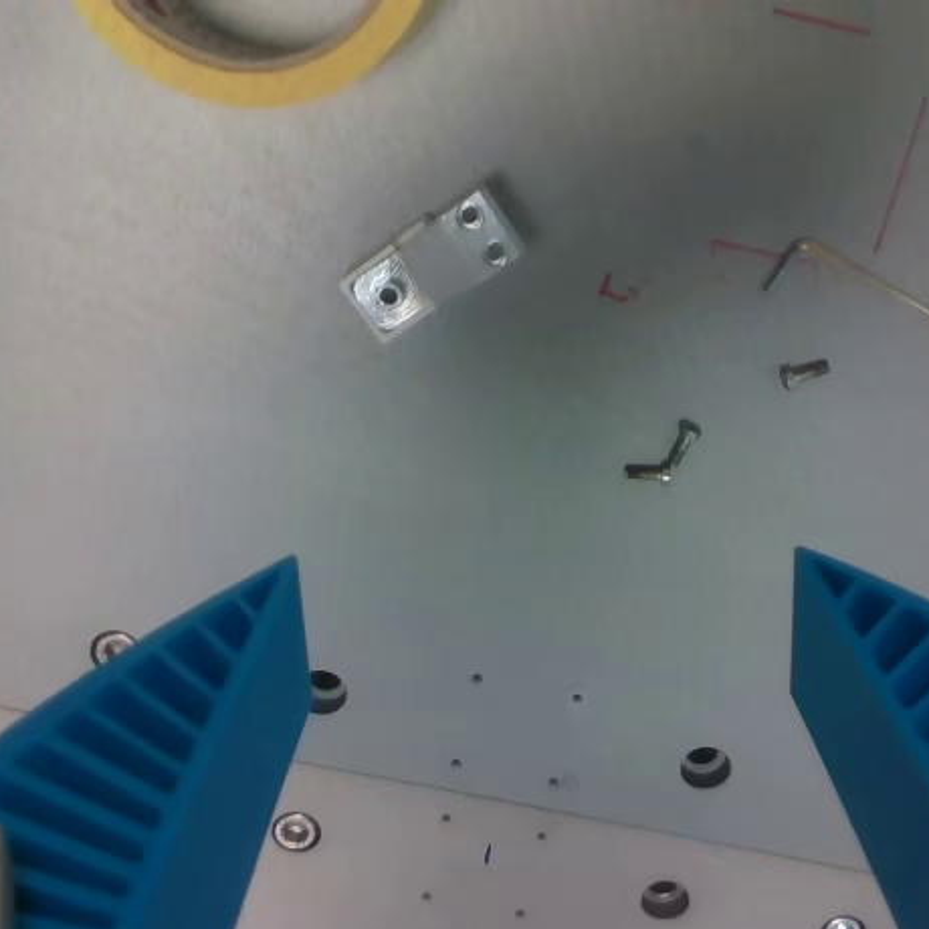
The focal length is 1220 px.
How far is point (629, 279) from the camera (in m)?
0.37
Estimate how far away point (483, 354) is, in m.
0.38
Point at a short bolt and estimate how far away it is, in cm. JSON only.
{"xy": [804, 372], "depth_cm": 38.2}
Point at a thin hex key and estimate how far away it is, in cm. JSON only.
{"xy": [867, 273], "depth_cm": 37.3}
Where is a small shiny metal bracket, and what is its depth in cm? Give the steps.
Pixel: (435, 261)
Endpoints: (356, 310), (505, 217)
Size in pixels = sqrt((505 - 356)^2 + (310 - 217)^2) = 176 px
True size ≈ 5.3 cm
Distance = focal length * true size / size in pixels = 1220 * 5.3 / 176 = 36.7 cm
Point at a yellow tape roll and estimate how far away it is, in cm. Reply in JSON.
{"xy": [269, 73], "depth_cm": 30.5}
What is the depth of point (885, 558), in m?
0.41
